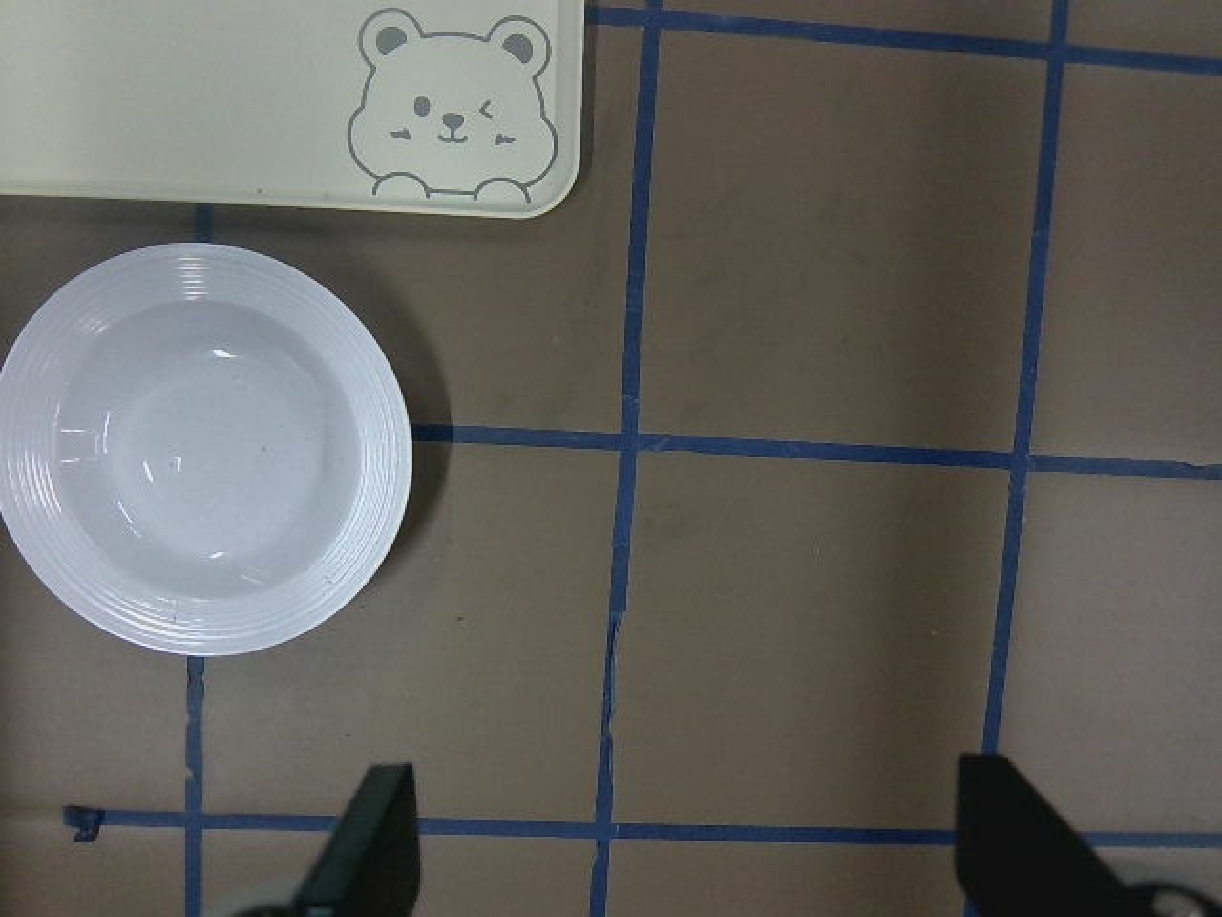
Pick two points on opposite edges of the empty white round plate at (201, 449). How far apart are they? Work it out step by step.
Actual span ≈ 22.1 cm
Edges: (206, 245), (206, 656)
Span in the image = 656 − 245 = 411 px
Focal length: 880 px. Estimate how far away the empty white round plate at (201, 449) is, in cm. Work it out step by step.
Distance = focal length × actual span / span in the image = 880 × 22.1 / 411 = 47.3 cm
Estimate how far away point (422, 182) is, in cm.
49.2
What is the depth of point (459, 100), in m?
0.489
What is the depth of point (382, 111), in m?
0.487
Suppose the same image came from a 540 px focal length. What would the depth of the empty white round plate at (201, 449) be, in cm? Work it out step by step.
Distance = focal length × actual span / span in the image = 540 × 22.1 / 411 = 29.0 cm
